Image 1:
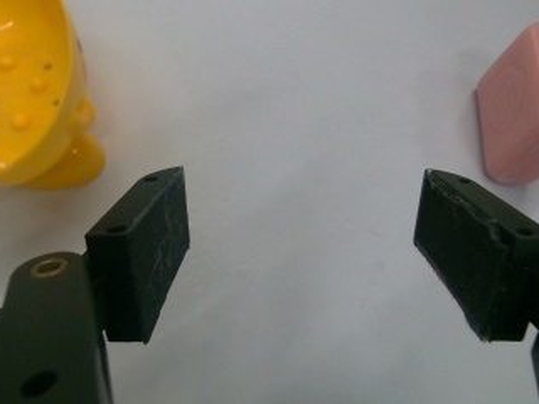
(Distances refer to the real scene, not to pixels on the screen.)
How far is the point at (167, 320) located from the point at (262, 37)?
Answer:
180 millimeters
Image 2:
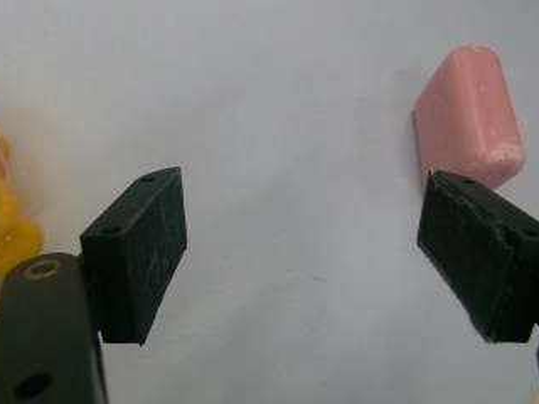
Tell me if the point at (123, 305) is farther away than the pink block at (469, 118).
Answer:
no
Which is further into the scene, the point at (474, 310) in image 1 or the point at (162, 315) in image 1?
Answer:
the point at (162, 315) in image 1
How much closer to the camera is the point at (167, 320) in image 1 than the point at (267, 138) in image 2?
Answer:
64 millimeters
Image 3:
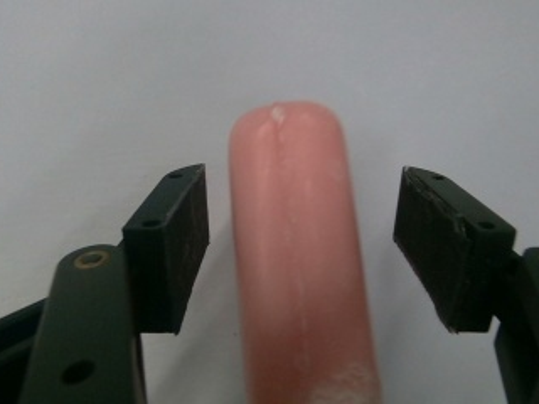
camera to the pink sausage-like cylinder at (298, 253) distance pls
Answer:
80 millimeters
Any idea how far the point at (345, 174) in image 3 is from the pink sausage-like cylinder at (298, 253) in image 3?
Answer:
22 millimeters
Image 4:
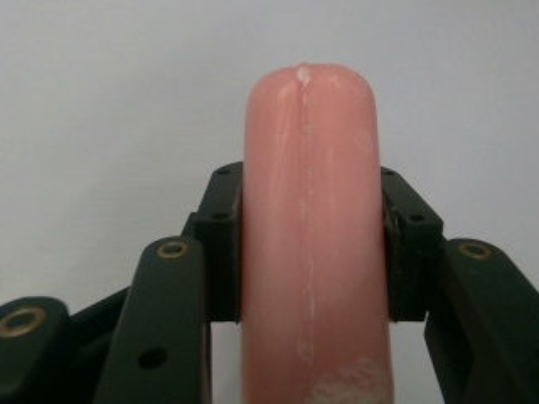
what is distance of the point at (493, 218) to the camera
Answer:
160 millimeters
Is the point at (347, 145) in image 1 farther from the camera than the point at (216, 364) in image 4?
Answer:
yes
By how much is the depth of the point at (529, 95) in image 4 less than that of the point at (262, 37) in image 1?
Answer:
57 millimeters
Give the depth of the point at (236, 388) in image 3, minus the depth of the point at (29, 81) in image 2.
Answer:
-105 millimeters
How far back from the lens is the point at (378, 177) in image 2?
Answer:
217 millimeters
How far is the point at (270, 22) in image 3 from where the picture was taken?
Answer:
153 millimeters
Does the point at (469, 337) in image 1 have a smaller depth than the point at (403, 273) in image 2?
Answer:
yes
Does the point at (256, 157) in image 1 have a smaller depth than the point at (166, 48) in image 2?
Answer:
yes
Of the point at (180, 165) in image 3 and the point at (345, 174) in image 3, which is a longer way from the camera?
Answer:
the point at (180, 165) in image 3
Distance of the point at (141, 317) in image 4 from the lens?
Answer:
59 millimeters
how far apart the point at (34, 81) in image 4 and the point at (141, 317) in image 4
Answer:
170 millimeters
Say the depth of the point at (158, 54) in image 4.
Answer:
184 millimeters
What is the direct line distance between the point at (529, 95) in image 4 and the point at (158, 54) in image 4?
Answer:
187 millimeters
